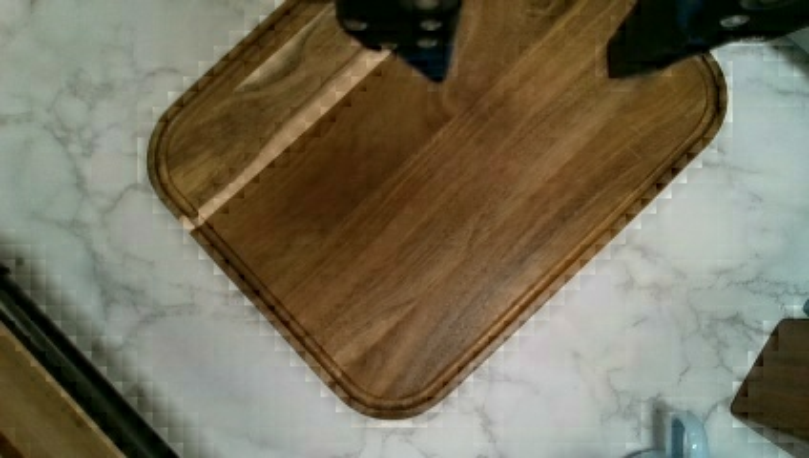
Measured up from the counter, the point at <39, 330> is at 9 centimetres.
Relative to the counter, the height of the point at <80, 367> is 9 centimetres.
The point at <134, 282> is 0 centimetres above the counter.
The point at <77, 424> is 5 centimetres above the counter.
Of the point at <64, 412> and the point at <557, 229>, the point at <64, 412> is higher.
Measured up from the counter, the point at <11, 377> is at 7 centimetres.
